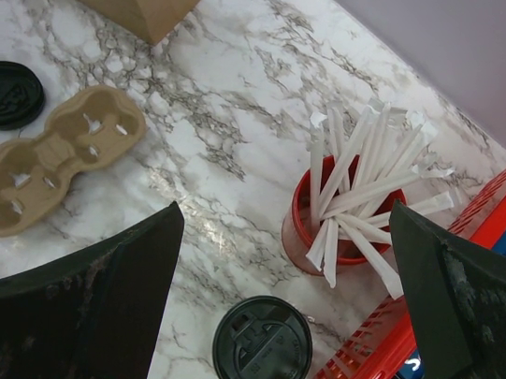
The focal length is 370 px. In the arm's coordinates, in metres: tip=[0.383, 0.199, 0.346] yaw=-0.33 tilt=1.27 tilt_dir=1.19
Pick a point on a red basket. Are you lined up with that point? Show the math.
Red basket: at (365, 371)
Spot straight below the gripper: (255, 286)
Offset right in the image ~ 0.061 m
Offset up in the image ~ -0.069 m
Image right, in the arm's axes = (cos(yaw), sin(yaw)) = (cos(-0.33), sin(-0.33)) = (0.946, -0.324)
Image up, in the arm's axes = (-sin(yaw), cos(yaw)) = (0.324, 0.946)
Move = offset right * image right + offset up * image up = 0.061 * (0.946, -0.324) + (-0.069) * (0.324, 0.946) = (0.035, -0.085) m
New position = tip + move = (0.383, 0.199) + (0.035, -0.085) = (0.418, 0.114) m
Length of the move = sqrt(0.035**2 + (-0.085)**2) = 0.092 m
Lined up (within 0.02 m)? 0.092 >= 0.02, so no
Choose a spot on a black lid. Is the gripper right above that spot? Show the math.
Black lid: at (263, 338)
Spot straight below the gripper: (255, 286)
Offset right in the image ~ 0.004 m
Offset up in the image ~ -0.054 m
Image right, in the arm's axes = (cos(yaw), sin(yaw)) = (cos(-0.33), sin(-0.33)) = (0.946, -0.324)
Image up, in the arm's axes = (-sin(yaw), cos(yaw)) = (0.324, 0.946)
Move = offset right * image right + offset up * image up = 0.004 * (0.946, -0.324) + (-0.054) * (0.324, 0.946) = (-0.014, -0.052) m
New position = tip + move = (0.383, 0.199) + (-0.014, -0.052) = (0.369, 0.147) m
Length of the move = sqrt((-0.014)**2 + (-0.052)**2) = 0.054 m
Lined up (within 0.02 m)? 0.054 >= 0.02, so no
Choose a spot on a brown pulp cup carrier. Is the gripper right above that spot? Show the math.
Brown pulp cup carrier: at (98, 124)
Spot straight below the gripper: (255, 286)
Offset right in the image ~ -0.220 m
Offset up in the image ~ 0.208 m
Image right, in the arm's axes = (cos(yaw), sin(yaw)) = (cos(-0.33), sin(-0.33)) = (0.946, -0.324)
Image up, in the arm's axes = (-sin(yaw), cos(yaw)) = (0.324, 0.946)
Move = offset right * image right + offset up * image up = -0.220 * (0.946, -0.324) + 0.208 * (0.324, 0.946) = (-0.141, 0.268) m
New position = tip + move = (0.383, 0.199) + (-0.141, 0.268) = (0.242, 0.467) m
Length of the move = sqrt((-0.141)**2 + 0.268**2) = 0.303 m
Lined up (within 0.02 m)? 0.303 >= 0.02, so no
